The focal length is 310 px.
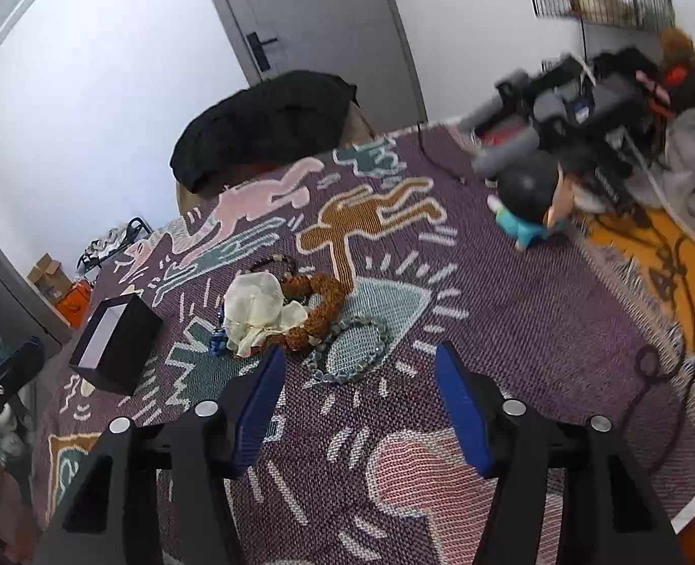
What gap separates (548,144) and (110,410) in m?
0.603

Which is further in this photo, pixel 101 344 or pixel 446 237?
pixel 101 344

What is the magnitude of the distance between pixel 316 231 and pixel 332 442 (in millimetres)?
262

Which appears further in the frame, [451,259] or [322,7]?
[322,7]

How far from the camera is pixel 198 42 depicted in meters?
1.163

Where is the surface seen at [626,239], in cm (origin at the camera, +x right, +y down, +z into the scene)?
(28.8, -4.0, 22.6)

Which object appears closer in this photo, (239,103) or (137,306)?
(137,306)

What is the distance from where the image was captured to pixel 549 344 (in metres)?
0.197

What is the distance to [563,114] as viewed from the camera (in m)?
0.217

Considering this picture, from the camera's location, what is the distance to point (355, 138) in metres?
0.672

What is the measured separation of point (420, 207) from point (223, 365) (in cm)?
28.3

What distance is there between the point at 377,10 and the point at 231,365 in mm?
1822

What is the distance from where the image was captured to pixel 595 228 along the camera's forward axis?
0.248 meters

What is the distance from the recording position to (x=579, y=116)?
0.695 ft

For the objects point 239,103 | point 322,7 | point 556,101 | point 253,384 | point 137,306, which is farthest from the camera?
point 322,7

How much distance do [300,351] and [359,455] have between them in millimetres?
113

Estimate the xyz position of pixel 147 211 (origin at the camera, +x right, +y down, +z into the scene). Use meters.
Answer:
(-1.344, -0.456, 1.750)

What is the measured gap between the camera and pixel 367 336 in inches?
10.38

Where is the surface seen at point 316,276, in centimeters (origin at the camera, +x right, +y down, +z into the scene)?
(-3.0, -0.6, 31.2)

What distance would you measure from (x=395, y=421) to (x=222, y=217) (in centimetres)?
45.9

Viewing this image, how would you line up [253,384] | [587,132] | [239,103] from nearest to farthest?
[253,384], [587,132], [239,103]

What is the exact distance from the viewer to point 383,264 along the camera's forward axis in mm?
315

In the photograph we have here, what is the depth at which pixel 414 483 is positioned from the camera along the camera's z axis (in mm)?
169
